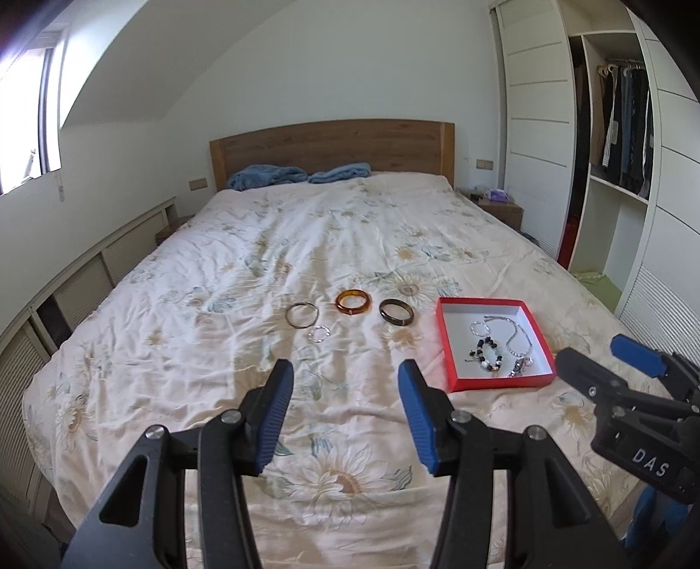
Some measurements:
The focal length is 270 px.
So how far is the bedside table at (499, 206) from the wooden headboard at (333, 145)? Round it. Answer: My estimate is 129 centimetres.
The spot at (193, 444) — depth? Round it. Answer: Roughly 7 centimetres from the viewpoint.
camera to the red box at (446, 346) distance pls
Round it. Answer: Approximately 42 centimetres.
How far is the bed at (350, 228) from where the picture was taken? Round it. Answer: Depth: 98 centimetres.
